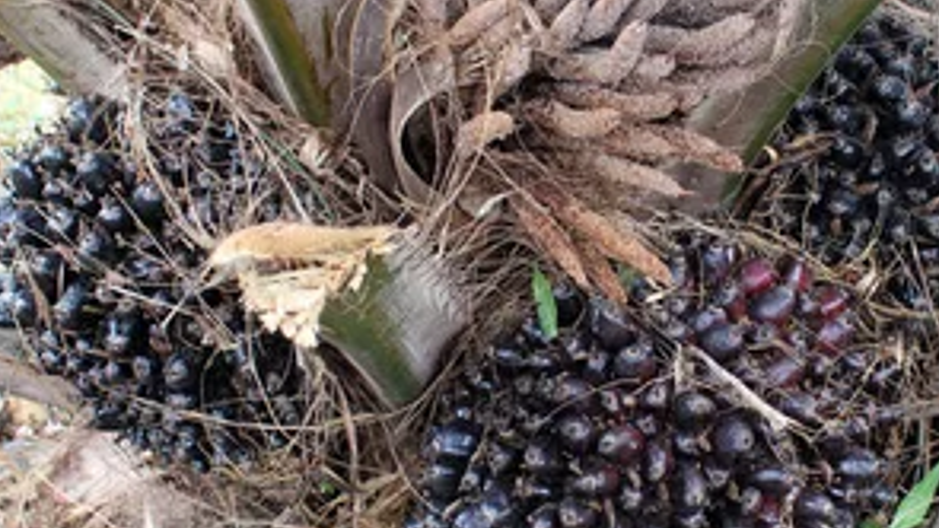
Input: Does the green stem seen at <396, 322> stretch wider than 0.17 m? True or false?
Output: false
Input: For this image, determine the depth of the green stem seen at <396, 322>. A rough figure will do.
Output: 1.06 m.
